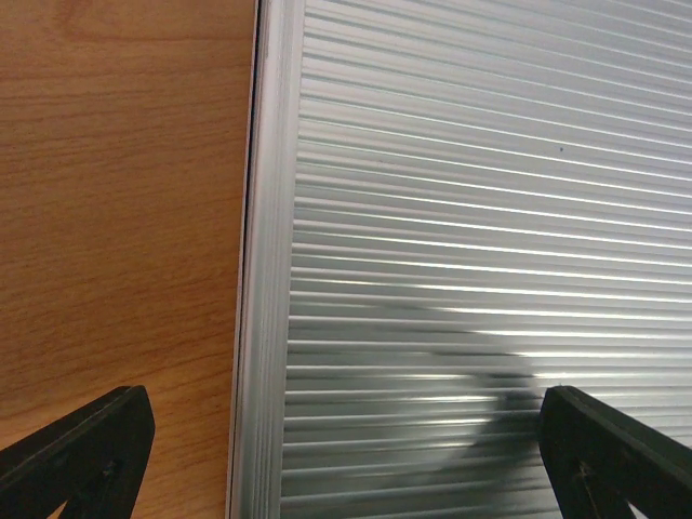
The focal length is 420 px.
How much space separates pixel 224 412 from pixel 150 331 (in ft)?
0.115

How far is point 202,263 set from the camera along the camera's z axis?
5.51 inches

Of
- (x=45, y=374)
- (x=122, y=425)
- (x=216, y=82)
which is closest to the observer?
(x=122, y=425)

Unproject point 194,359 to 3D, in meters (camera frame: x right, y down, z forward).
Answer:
(-0.048, 0.031, 0.136)

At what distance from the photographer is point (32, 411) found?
123mm

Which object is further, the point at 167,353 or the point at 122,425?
the point at 167,353

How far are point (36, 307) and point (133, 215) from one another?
0.039 meters

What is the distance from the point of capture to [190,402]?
134 mm

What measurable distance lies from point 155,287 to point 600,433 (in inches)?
4.89

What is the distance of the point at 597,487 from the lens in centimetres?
7.9

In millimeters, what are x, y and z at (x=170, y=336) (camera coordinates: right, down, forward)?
(-55, 24, 135)

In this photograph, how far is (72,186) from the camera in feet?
0.437

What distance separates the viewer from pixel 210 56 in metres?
0.149

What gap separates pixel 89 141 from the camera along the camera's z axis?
0.136 m

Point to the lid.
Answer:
[487,216]

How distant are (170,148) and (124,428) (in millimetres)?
93

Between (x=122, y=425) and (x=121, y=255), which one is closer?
(x=122, y=425)

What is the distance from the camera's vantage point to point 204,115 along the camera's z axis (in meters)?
0.146
